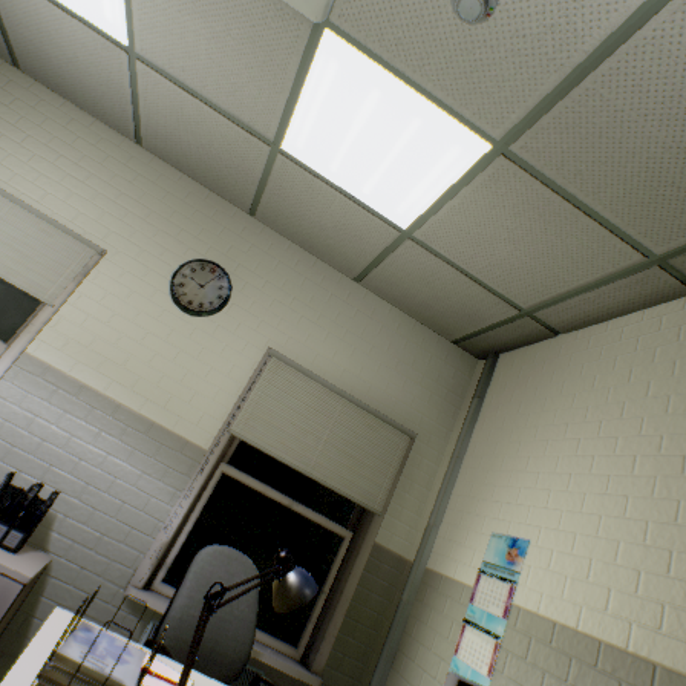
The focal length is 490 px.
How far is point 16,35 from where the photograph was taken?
3159mm

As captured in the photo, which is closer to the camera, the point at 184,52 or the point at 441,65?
the point at 441,65

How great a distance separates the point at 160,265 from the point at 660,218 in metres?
3.14

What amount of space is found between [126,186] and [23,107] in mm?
913

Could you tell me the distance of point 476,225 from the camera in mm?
2787

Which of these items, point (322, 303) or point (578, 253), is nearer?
point (578, 253)

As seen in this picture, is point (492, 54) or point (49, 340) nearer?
point (492, 54)

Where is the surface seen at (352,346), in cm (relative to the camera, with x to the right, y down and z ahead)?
(8, 1, 396)

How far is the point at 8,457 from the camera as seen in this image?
10.1ft

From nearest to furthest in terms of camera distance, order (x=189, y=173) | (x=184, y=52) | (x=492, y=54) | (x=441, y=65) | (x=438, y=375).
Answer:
1. (x=492, y=54)
2. (x=441, y=65)
3. (x=184, y=52)
4. (x=189, y=173)
5. (x=438, y=375)

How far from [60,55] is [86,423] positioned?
2.44 meters

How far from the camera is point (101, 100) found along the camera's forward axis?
3376mm

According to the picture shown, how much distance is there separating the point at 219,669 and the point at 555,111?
299cm

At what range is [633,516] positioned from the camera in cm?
222

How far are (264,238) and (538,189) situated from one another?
224 cm

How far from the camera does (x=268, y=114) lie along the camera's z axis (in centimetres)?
273

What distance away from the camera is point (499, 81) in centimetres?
194

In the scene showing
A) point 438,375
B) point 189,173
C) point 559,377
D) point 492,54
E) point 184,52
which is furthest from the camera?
point 438,375

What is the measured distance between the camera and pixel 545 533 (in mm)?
2637

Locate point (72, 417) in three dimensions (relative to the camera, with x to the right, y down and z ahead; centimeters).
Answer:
(-173, 45, 323)

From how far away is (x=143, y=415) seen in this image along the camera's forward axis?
3.36 meters

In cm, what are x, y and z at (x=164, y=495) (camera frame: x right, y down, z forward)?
(-116, 97, 332)

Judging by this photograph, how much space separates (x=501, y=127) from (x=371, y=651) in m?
3.40
